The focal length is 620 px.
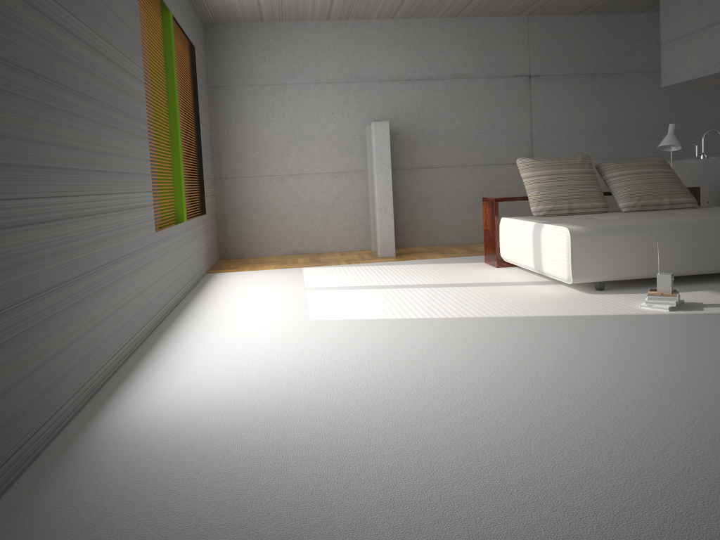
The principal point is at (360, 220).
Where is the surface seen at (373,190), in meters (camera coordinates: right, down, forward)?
(0.18, -0.39, 8.24)

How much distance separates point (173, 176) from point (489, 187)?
4672 millimetres

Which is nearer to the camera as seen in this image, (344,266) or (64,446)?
(64,446)

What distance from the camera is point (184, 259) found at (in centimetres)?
567

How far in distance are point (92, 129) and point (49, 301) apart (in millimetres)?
1057

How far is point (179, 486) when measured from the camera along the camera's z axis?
203 cm

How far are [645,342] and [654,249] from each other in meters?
1.66

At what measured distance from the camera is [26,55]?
2419 mm

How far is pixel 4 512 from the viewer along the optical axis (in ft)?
6.31

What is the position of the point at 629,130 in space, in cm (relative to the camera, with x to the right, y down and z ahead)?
(389, -130, 897)

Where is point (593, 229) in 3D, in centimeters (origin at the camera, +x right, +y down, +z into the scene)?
(180, 7, 481)

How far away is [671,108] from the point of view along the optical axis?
9025 millimetres

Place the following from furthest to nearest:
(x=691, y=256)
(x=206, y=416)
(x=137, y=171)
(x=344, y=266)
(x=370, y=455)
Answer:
1. (x=344, y=266)
2. (x=691, y=256)
3. (x=137, y=171)
4. (x=206, y=416)
5. (x=370, y=455)

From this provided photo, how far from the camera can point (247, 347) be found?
3.73 meters

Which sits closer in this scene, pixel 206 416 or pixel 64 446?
pixel 64 446

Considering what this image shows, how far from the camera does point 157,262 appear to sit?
4548mm

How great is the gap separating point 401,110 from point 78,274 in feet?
20.6

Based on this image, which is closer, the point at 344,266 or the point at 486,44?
the point at 344,266

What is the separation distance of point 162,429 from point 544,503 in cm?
152

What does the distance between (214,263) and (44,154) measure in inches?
212

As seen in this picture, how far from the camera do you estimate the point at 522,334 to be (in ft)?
12.2

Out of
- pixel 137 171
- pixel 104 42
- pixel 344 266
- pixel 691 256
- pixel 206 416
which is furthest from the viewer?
pixel 344 266

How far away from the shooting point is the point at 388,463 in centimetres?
212
